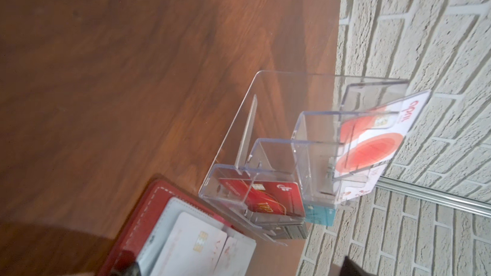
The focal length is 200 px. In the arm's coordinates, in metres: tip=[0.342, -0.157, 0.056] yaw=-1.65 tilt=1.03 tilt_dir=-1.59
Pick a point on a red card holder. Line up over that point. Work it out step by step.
Red card holder: at (145, 215)
Spot straight below the gripper: (180, 238)
Offset right in the image ≈ -0.014 m
Offset up in the image ≈ 0.022 m
Image right, in the arm's axes = (cos(yaw), sin(yaw)) = (cos(-1.65), sin(-1.65)) = (-0.079, -0.997)
Image up, in the arm's axes = (-sin(yaw), cos(yaw)) = (0.997, -0.079)
Move = offset right · image right + offset up · image up = -0.014 · (-0.079, -0.997) + 0.022 · (0.997, -0.079) = (0.023, 0.012) m
New position = tip + move = (0.342, -0.157) + (0.023, 0.012) = (0.365, -0.145) m
Distance to move = √(0.023² + 0.012²) = 0.026 m
Lined up before moving (within 0.02 m)? 0.026 ≥ 0.02, so no
